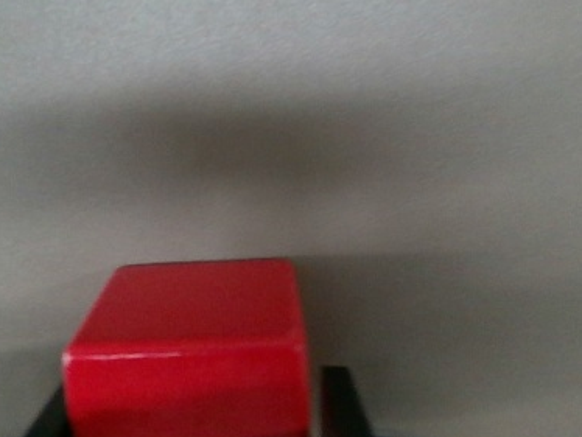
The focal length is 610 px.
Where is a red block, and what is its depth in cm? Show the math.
Position in the image: (187, 394)
Edges: (66, 397), (308, 397)
Apparent size = 308 − 66 = 242 px
Actual size ≈ 4.9 cm
Distance from the camera = focal length × actual size ÷ apparent size = 610 × 4.9 ÷ 242 = 12.4 cm
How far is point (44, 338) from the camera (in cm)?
16.7
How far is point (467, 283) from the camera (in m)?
0.16
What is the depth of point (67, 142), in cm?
15.7
